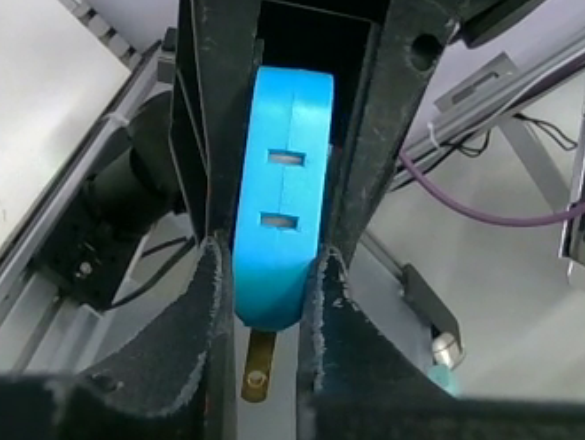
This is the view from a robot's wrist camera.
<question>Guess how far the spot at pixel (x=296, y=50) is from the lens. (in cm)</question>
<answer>Roughly 18.6 cm.</answer>
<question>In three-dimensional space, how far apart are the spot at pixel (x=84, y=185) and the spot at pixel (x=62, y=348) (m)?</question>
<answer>Roughly 0.141 m.</answer>
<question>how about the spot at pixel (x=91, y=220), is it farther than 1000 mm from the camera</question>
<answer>No.</answer>
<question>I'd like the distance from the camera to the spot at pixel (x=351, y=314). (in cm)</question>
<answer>Roughly 10.3 cm.</answer>
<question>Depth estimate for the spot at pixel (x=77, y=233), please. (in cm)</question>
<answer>Roughly 54.8 cm.</answer>
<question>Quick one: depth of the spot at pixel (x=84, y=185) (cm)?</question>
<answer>Roughly 57.7 cm.</answer>
